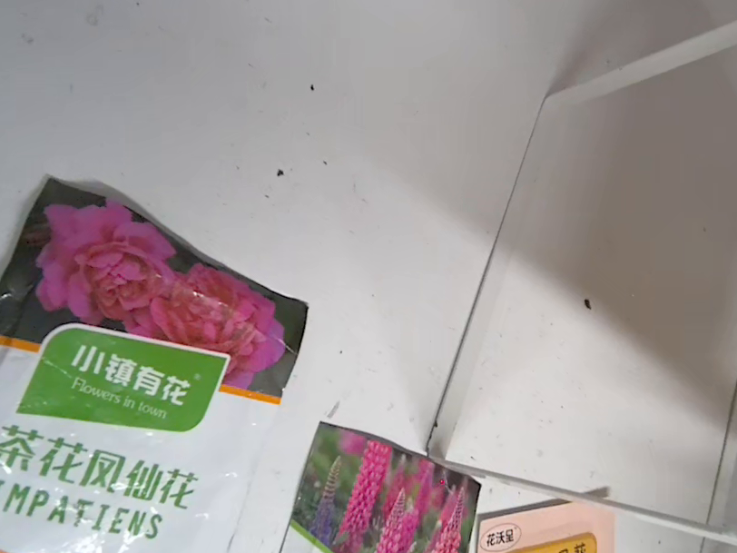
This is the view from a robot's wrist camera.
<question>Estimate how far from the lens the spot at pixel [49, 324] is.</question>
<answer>21.3 centimeters or so.</answer>
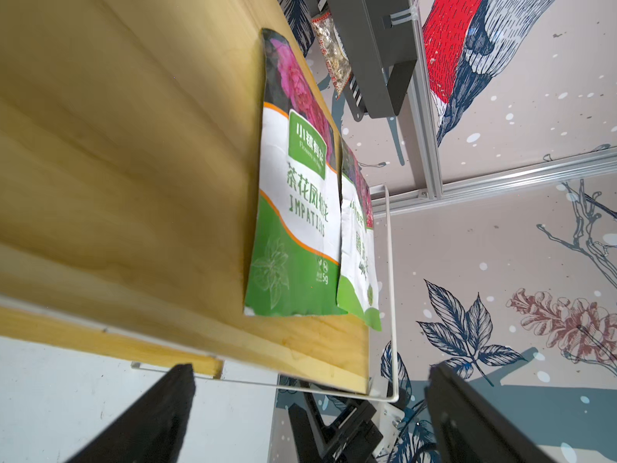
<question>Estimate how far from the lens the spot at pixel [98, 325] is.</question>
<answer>6.3 centimeters or so.</answer>
